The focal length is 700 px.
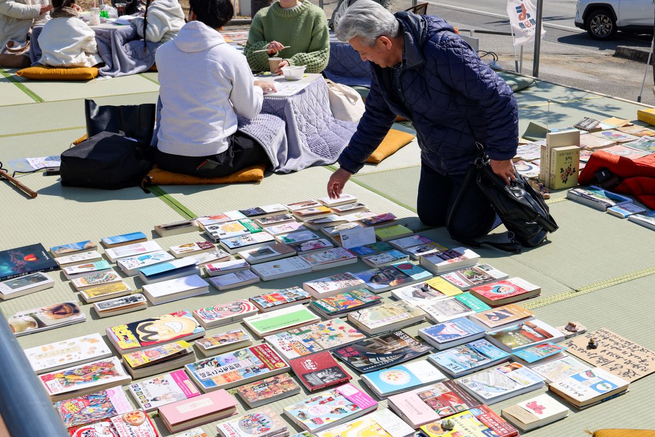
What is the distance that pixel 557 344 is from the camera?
245cm

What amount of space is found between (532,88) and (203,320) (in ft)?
15.4

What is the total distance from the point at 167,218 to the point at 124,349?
4.36 ft

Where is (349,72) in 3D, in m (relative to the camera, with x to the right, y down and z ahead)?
(0.20, -1.36, 6.50)

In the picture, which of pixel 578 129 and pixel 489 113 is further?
pixel 578 129

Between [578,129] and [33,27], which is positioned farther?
[33,27]

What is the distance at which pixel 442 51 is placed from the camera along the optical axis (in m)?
2.96

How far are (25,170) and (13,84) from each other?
2.83m

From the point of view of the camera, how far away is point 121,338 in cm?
245

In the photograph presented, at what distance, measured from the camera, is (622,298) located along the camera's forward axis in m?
2.77

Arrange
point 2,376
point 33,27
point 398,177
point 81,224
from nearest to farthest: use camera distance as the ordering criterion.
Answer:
point 2,376 < point 81,224 < point 398,177 < point 33,27

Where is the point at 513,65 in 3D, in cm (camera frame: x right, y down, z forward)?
(222, -183, 834)

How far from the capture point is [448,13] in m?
13.4

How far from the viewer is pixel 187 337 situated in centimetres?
250

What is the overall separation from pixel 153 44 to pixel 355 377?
579cm

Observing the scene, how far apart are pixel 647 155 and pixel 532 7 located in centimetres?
288

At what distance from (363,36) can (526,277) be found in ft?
4.01

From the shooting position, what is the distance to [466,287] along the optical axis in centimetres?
287

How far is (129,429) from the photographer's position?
1994 millimetres

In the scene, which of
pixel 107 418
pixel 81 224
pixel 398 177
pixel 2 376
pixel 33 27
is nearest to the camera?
pixel 2 376

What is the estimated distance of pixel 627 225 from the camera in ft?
11.5

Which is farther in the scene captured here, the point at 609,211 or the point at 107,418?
the point at 609,211

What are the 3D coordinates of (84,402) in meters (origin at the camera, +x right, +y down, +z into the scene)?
(-0.73, 0.56, 2.12)
